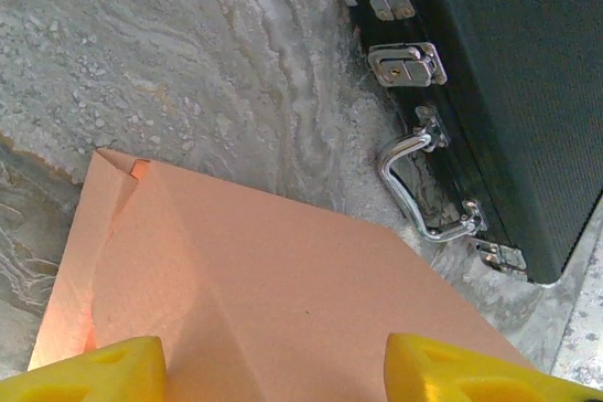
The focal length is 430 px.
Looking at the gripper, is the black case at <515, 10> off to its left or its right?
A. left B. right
B
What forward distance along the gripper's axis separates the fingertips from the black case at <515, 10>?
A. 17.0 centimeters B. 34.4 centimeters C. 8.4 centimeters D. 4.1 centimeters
A
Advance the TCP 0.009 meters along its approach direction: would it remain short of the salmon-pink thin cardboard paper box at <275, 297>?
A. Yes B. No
A
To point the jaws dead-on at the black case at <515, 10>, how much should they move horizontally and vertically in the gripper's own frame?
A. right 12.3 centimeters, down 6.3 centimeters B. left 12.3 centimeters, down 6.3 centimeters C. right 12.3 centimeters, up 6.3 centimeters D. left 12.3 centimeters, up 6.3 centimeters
C
